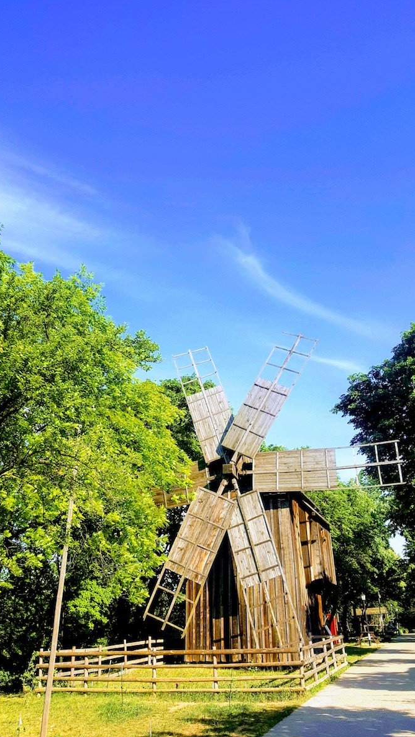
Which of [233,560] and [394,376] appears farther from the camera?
[394,376]

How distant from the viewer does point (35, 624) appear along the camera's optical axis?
799 inches

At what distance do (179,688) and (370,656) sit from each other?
43.5ft

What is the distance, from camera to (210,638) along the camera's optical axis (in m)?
19.7

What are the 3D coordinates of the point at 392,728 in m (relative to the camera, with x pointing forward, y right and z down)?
(9.67, 3.58, 6.99)

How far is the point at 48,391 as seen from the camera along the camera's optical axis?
35.7 ft

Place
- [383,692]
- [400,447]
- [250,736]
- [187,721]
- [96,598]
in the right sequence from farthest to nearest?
1. [400,447]
2. [96,598]
3. [383,692]
4. [187,721]
5. [250,736]

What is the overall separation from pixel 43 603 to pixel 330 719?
13776mm

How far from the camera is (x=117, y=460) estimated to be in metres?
15.6

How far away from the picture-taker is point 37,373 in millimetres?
11441

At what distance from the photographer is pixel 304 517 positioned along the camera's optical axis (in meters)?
23.4

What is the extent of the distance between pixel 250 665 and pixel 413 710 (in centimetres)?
481

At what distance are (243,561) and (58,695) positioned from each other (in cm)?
739

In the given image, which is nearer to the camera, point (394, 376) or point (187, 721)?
point (187, 721)

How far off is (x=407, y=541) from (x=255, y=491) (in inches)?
936

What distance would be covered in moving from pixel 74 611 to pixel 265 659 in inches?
288

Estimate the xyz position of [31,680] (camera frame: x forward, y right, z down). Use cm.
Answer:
(1885, -659, 1176)

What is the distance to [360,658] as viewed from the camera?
931 inches

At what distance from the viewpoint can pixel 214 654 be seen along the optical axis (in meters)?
15.2

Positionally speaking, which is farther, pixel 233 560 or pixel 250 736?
pixel 233 560

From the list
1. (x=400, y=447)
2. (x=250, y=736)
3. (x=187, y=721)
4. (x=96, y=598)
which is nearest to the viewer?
(x=250, y=736)

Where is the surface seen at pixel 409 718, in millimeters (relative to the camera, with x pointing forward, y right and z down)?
(10475, 4241, 7351)

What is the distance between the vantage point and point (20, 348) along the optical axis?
11.2 m
